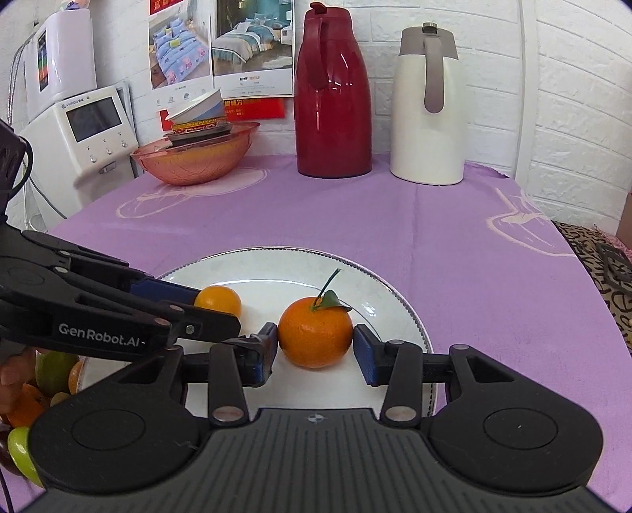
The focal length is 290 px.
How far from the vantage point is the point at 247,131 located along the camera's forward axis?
458mm

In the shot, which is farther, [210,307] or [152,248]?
[152,248]

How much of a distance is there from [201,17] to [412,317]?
2.293 ft

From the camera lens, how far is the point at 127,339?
8.4cm

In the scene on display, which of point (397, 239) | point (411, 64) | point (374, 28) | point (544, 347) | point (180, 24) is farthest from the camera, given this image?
point (180, 24)

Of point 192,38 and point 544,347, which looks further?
point 192,38

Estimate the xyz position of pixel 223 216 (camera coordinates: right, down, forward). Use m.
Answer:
(-0.120, -0.053, 0.364)

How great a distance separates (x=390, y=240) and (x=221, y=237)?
7.14 inches

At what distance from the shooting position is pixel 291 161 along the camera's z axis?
22.41 inches

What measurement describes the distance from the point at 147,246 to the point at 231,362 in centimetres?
29.5

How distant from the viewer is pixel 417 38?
12.79 inches

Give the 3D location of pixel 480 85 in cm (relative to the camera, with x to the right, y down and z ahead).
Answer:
(29.9, -31.5, 40.9)

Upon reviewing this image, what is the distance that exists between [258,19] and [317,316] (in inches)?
23.21

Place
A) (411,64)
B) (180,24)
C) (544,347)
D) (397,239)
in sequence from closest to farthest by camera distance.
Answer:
1. (544,347)
2. (397,239)
3. (411,64)
4. (180,24)

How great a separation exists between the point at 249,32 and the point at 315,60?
21.5 centimetres

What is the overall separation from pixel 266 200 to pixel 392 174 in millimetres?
217

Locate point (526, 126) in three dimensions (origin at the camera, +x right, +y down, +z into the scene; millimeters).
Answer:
(394, -246, 409)

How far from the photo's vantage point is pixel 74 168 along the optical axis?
0.504 metres

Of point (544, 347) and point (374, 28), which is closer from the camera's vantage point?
point (544, 347)

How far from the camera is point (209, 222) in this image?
0.352 meters

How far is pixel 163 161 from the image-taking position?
1.362 ft

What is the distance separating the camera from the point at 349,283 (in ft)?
0.633

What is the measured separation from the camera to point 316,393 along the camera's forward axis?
0.145m
